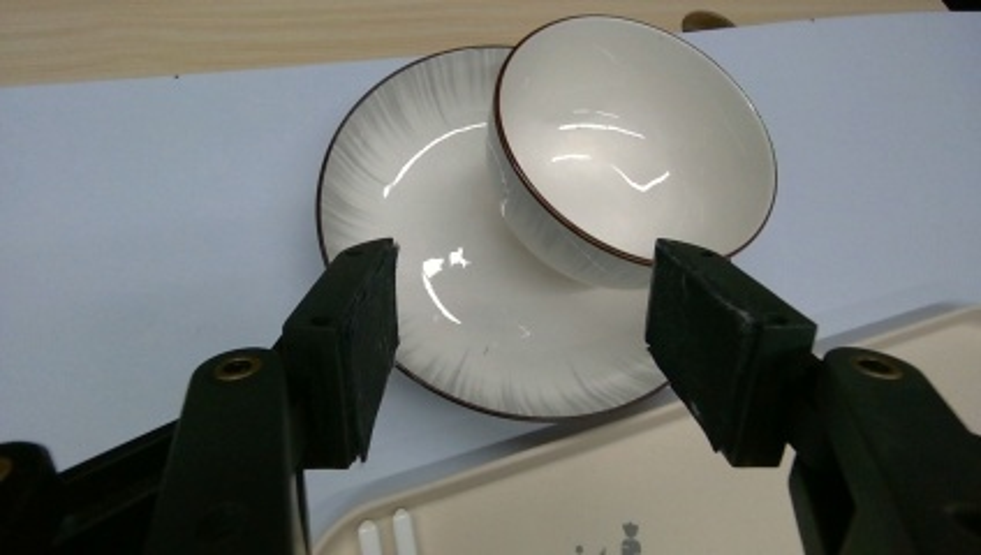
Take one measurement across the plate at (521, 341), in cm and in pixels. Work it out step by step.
Actual size: about 16.4 cm
Edges: (379, 87), (566, 417)
Size in pixels = sqrt((566 - 379)^2 + (417 - 87)^2) = 379 px
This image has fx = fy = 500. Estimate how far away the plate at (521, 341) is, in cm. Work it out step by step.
Distance = focal length * actual size / size in pixels = 500 * 16.4 / 379 = 21.6 cm
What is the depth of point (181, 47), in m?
0.28
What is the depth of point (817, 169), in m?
0.30
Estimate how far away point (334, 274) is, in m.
0.09
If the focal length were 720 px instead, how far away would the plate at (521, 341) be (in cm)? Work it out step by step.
Distance = focal length * actual size / size in pixels = 720 * 16.4 / 379 = 31.2 cm
